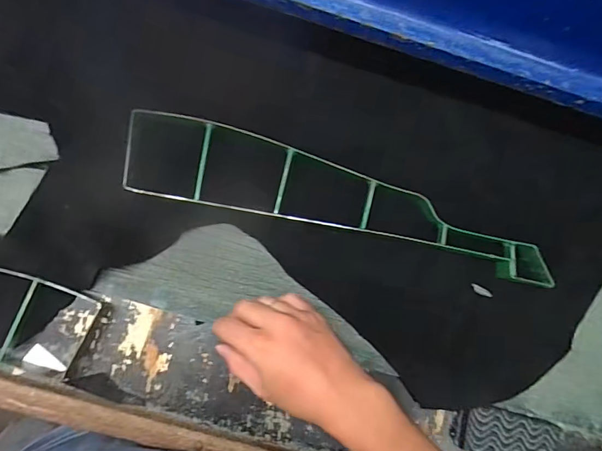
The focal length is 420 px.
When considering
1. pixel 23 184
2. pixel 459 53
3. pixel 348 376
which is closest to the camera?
pixel 348 376

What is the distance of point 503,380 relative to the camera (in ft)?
1.633

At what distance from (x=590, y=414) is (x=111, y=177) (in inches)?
24.65

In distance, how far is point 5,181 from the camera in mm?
465

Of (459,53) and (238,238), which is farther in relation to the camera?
(238,238)

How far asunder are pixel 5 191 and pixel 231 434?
369mm

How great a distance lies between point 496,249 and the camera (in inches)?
19.02

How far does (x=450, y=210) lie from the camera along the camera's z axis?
0.624 m

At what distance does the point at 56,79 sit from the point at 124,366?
0.339 meters

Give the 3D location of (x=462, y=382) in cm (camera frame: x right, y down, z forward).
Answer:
(19.2, 18.7, 49.7)

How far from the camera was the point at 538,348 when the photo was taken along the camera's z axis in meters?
0.502

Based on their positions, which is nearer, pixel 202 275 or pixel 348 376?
pixel 348 376

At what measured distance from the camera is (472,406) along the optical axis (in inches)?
19.26

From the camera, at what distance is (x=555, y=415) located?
1.632 feet

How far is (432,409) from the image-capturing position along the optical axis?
49.5cm

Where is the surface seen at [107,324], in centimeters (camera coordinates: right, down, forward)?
(-22.1, 11.3, 47.9)

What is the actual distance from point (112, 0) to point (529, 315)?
0.623 m

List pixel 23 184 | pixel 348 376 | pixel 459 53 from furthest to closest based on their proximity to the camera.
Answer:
pixel 23 184
pixel 459 53
pixel 348 376

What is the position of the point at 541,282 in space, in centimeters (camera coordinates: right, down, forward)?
(27.5, 6.5, 47.9)

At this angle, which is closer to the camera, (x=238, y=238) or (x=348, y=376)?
(x=348, y=376)

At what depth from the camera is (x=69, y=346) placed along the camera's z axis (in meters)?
0.470

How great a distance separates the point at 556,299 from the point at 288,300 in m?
0.338

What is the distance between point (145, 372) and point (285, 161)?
11.26 inches
